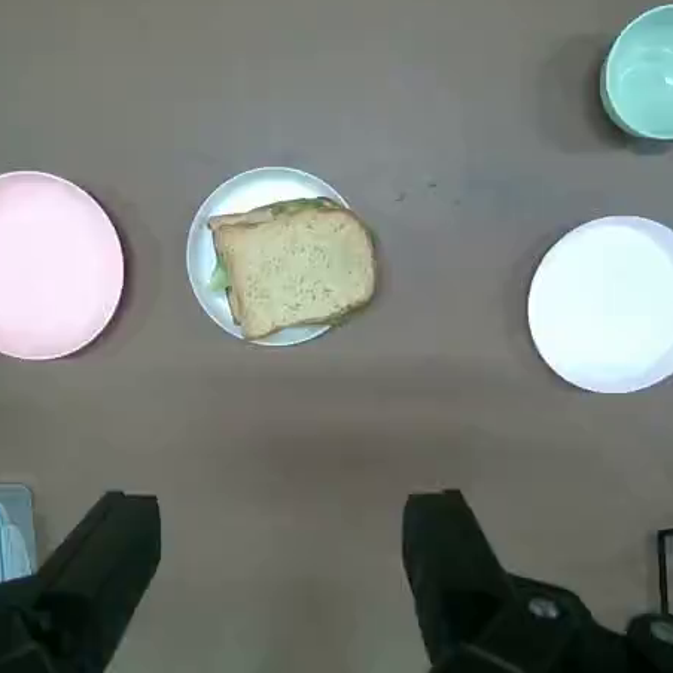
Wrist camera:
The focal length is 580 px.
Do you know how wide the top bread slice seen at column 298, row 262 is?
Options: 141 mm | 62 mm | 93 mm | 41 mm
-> 141 mm
